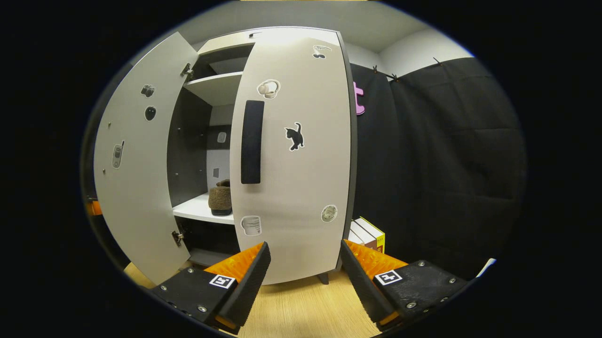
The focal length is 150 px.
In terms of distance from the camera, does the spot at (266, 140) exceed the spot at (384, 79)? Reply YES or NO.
NO
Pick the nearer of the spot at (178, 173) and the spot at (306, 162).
the spot at (306, 162)
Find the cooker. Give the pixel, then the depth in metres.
I can't answer that: there isn't a cooker in the photo.
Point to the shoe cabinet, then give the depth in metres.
(221, 89), 0.40 m
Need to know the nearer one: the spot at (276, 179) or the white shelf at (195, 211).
the spot at (276, 179)
